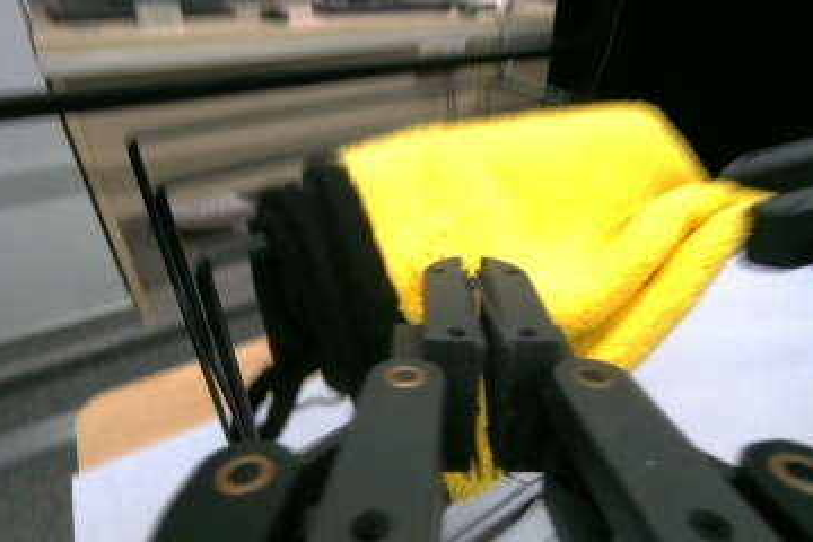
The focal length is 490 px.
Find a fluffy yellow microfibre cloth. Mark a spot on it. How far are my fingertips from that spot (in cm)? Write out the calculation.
Where the fingertips would meet: pixel (462, 303), depth ≈ 11.4 cm
Fluffy yellow microfibre cloth: pixel (567, 190), depth ≈ 17.7 cm
Ahead = object depth - fingertip depth = 17.7 - 11.4 = 6.3 cm
Right of the fingertips ≈ 4.4 cm
Down from the fingertips ≈ -3.7 cm
Total distance = √(ahead² + right² + down²) = √(6.3² + 4.4² + (-3.7)²) = 8.5 cm
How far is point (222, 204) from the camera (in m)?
1.70
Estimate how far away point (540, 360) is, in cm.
7.7
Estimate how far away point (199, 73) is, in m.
1.14
